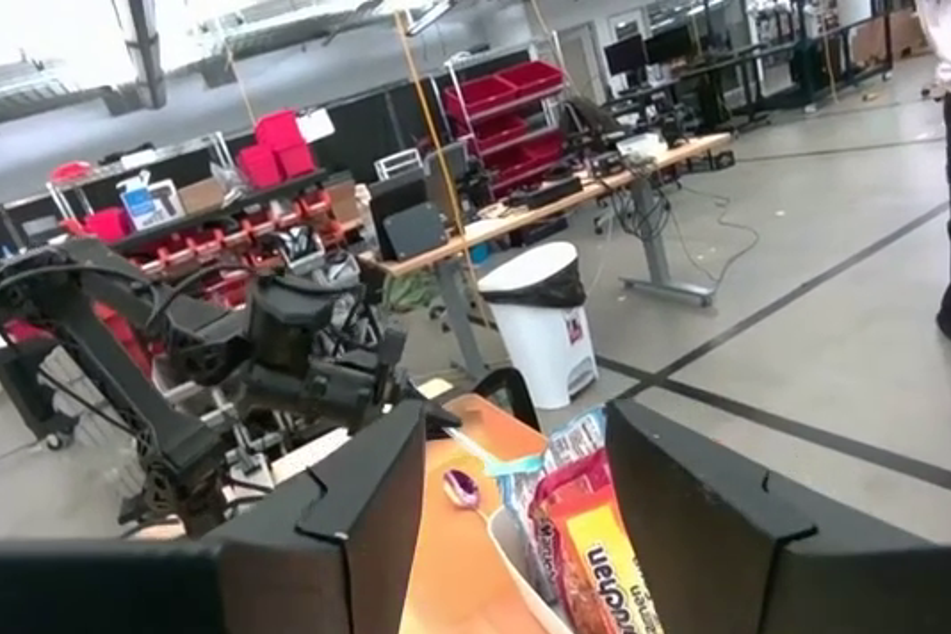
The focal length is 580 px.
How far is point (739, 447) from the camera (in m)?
1.889
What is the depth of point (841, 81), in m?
5.723
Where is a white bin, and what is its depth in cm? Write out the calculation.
Pixel: (545, 332)
Endpoints: (521, 254), (579, 388)
Size in the image = sqrt((579 - 521)**2 + (388 - 254)**2) = 146 px
Physical size ~ 64.1 cm
Depth = focal length * physical size / size in the image = 580 * 64.1 / 146 = 254.6 cm
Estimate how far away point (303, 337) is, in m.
0.508
